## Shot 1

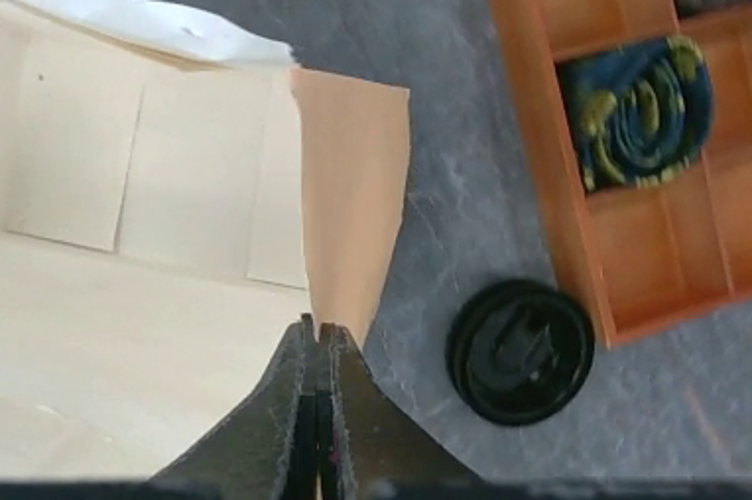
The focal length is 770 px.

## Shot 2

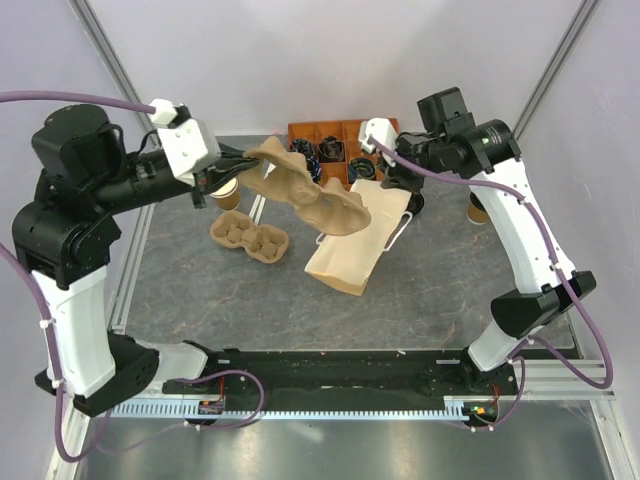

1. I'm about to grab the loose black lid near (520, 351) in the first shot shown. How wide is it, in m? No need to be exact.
0.09 metres
